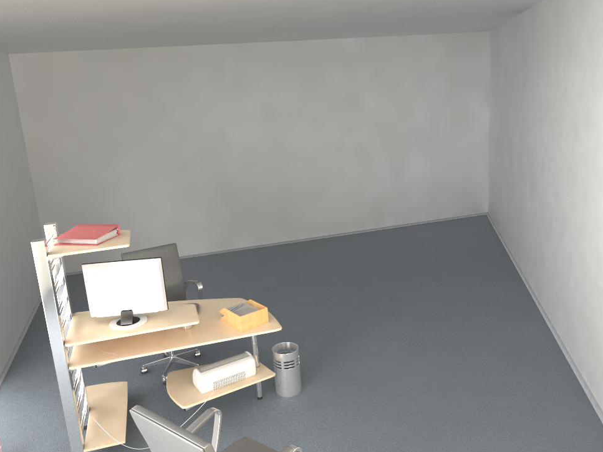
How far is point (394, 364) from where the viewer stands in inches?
186

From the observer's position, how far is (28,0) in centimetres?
349

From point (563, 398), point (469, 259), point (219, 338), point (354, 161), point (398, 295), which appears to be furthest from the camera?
point (354, 161)

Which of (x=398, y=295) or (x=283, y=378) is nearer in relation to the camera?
(x=283, y=378)

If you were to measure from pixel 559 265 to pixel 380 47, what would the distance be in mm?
4744

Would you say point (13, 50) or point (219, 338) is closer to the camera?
point (219, 338)

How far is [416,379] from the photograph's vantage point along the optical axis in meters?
4.45

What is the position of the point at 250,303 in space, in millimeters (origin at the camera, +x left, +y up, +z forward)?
(374, -577, 4103)

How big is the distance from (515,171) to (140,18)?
4710mm

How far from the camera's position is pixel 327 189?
8597 millimetres

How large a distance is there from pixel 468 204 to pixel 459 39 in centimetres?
269

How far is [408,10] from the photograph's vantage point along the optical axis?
5.35 meters

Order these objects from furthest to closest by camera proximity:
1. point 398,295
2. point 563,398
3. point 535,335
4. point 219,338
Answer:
point 398,295
point 535,335
point 563,398
point 219,338

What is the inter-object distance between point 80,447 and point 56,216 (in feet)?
15.3

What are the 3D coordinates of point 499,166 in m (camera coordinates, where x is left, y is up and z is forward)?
(-2.92, 0.88, 8.13)

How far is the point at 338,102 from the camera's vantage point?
834cm

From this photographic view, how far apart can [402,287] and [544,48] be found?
2918 millimetres

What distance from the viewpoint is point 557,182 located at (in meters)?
4.88

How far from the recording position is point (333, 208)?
28.5 ft

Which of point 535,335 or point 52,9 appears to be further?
point 535,335

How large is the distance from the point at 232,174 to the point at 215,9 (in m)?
3.89

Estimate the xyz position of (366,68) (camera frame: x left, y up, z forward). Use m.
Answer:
(-0.98, 2.39, 8.34)

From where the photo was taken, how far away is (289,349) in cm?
446
